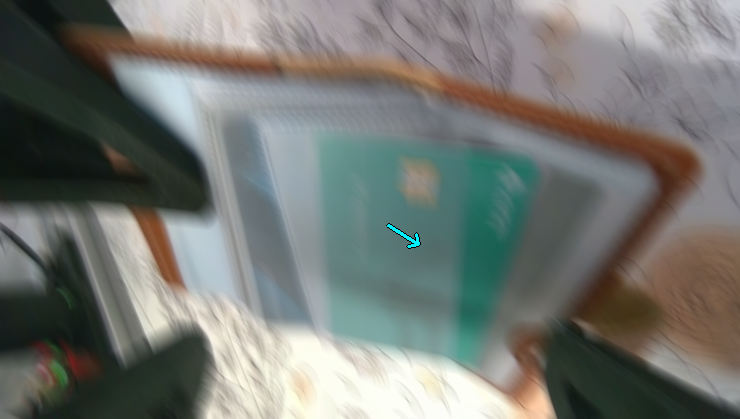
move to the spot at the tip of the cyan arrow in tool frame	1.0 cm right, then 2.1 cm up, then 1.6 cm forward
